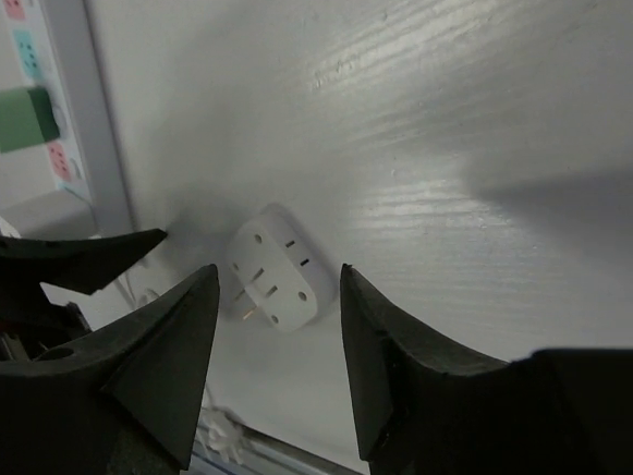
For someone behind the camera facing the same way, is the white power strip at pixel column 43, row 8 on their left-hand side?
yes
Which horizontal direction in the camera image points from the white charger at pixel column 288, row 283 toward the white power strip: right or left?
left
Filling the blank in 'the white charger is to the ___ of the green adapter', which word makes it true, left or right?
right
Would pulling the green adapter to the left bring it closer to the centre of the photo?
no
